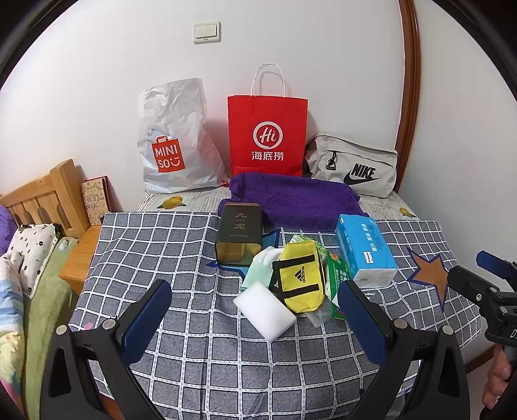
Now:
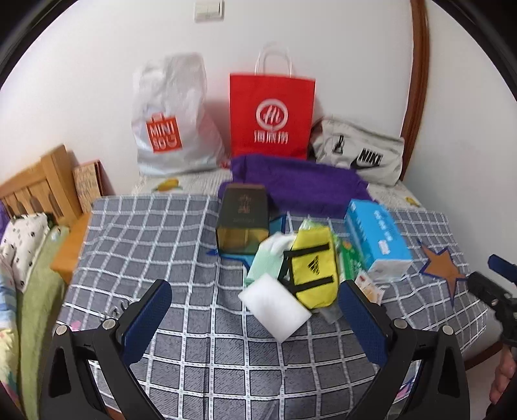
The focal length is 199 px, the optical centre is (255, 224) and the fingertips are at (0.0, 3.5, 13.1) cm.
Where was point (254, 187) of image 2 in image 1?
[251, 205]
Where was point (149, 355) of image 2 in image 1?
[154, 352]
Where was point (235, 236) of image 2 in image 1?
[232, 249]
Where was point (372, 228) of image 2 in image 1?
[358, 240]
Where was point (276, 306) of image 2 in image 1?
[266, 310]
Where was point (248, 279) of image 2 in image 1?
[242, 287]
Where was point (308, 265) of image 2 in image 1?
[295, 274]
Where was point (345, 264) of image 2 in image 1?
[331, 273]
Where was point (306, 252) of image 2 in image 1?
[293, 263]
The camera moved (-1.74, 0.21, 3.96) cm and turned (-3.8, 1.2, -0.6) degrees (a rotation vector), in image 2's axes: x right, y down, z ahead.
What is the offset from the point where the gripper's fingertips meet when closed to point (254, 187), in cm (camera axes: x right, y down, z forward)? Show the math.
Match in image 1: (251, 205)
Lens distortion: small
Corrected for the turn = (251, 205) rotated by (3.8, -1.2, 0.6) degrees = (247, 191)
Shift in x = 247 - 254 = -7 px, too small to triangulate
Depth ≈ 36.3 cm
Right of the camera = (x - centre x) · depth / focal length = (254 - 255) · 36.3 / 199 = -0.2 cm
Down from the camera = (y - centre y) · depth / focal length = (187 - 224) · 36.3 / 199 = -6.7 cm
From the fingertips = (right, down, depth) - fingertips = (-0.2, -6.7, 36.3) - (0.0, 3.5, 13.1) = (-0.2, -10.2, 23.2) cm
Between the fingers? no
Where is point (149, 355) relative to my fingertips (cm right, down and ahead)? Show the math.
Match in image 1: (154, 352)
Lens distortion: large, but it mostly cancels out here
Corrected for the turn = (154, 352) rotated by (3.8, -1.2, 0.6) degrees = (152, 334)
Shift in y = 334 - 355 = -21 px
Pixels from centre = 334 - 224 = 110 px
Depth = (focal length · move down - pixels from centre · move ahead) / shift = (199 · 0.21 - 110 · 3.96) / (-21) = (41.79 - 435.6) / (-21) = -393.81 / (-21) = 18.8 cm
Right of the camera ≈ -13.7 cm
Down from the camera ≈ 16.8 cm
From the fingertips = (right, down, depth) - fingertips = (-13.7, 16.8, 18.8) - (0.0, 3.5, 13.1) = (-13.7, 13.3, 5.7) cm
Between the fingers? no
